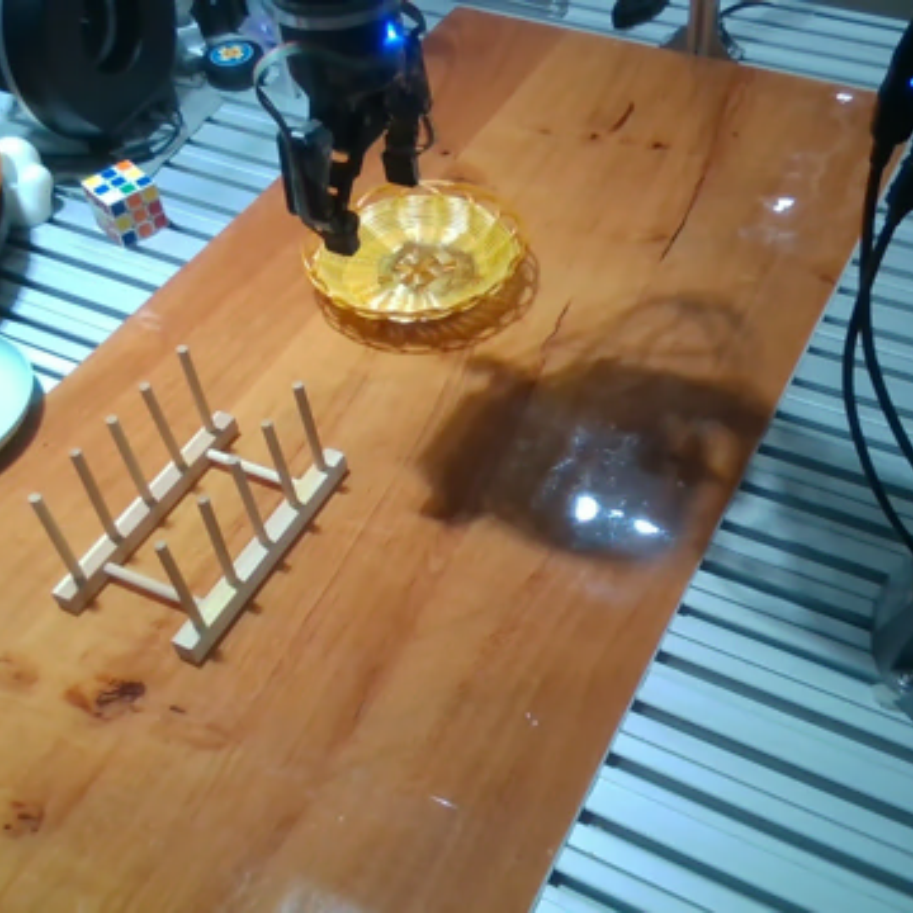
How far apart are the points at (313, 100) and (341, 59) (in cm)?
3.8
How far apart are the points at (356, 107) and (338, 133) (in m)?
0.02
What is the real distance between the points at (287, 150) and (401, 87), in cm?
13.7
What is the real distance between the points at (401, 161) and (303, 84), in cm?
12.9
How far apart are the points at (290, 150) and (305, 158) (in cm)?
1.2
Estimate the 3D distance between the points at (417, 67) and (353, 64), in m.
0.10
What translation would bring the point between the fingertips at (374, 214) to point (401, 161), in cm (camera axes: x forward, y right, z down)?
1.0, 1.9, -4.1
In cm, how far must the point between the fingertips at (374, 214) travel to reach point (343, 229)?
5.4
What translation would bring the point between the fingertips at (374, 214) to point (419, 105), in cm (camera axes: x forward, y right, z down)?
-1.0, 3.4, -7.5
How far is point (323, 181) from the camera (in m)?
0.74
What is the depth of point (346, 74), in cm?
71.1
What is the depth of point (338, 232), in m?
0.79
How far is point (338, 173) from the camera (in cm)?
76.1
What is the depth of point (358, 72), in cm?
71.1
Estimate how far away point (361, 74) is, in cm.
71.3
